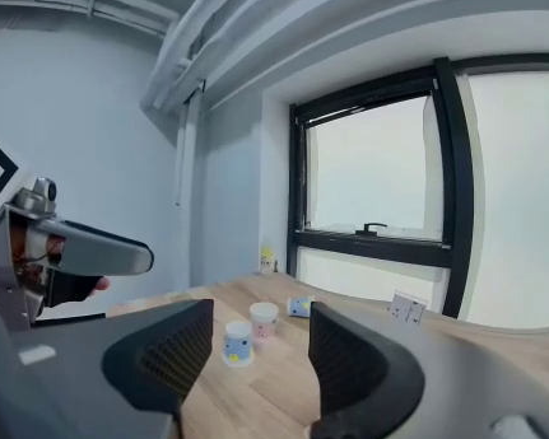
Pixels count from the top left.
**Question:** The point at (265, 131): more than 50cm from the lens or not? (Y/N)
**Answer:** Y.

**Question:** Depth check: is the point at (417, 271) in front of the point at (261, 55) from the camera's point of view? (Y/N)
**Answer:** Y.

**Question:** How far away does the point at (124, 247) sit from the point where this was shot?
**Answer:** 13.5cm.

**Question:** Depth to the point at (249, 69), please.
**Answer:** 105.3cm.

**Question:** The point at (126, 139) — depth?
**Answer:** 130.6cm.

